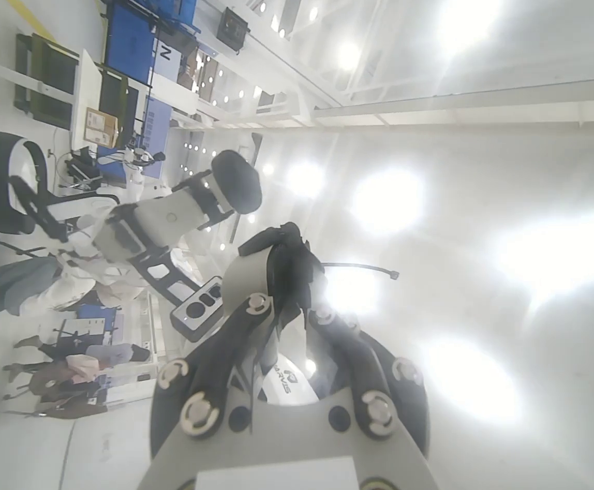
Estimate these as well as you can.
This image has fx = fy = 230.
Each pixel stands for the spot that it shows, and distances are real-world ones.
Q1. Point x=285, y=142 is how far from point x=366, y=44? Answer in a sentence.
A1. Between point x=366, y=44 and point x=285, y=142, the distance is 2.017 meters.

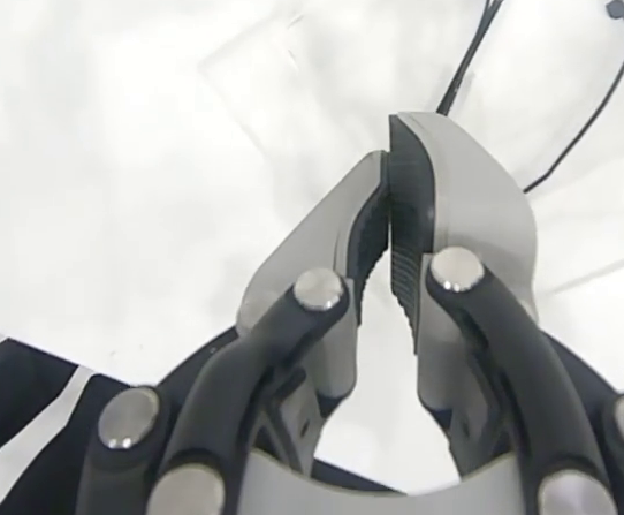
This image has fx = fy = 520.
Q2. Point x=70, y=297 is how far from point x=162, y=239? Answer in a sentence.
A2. Between point x=162, y=239 and point x=70, y=297, the distance is 0.053 meters.

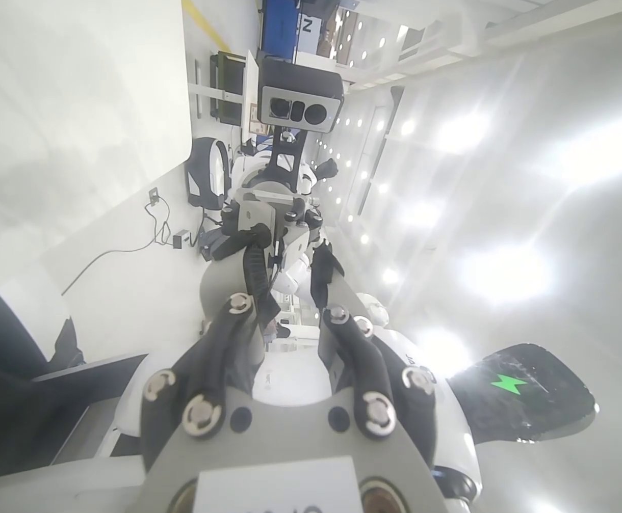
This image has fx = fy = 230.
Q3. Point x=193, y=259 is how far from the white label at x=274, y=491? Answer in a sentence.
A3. Between the white label at x=274, y=491 and point x=193, y=259, the distance is 2.955 meters.

